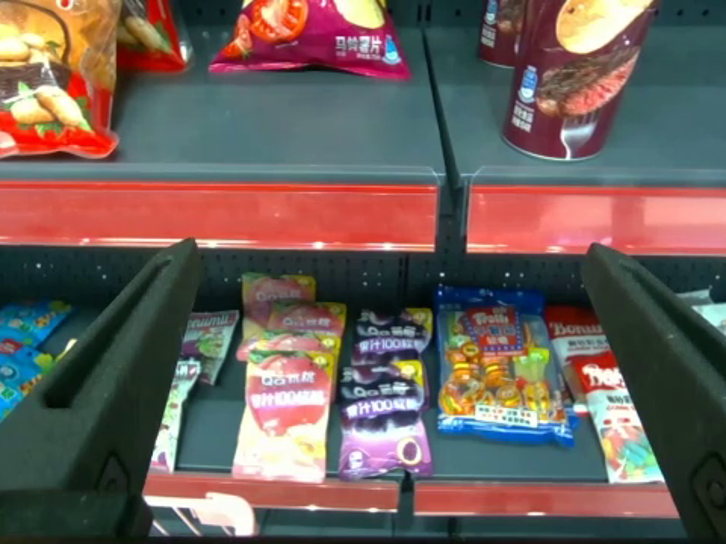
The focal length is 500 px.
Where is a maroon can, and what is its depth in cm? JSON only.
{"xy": [581, 40], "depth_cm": 27.1}
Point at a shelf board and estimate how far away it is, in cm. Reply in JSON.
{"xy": [269, 159], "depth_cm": 31.2}
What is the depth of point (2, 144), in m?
0.326
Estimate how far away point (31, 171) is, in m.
0.318
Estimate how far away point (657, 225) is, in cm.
29.8
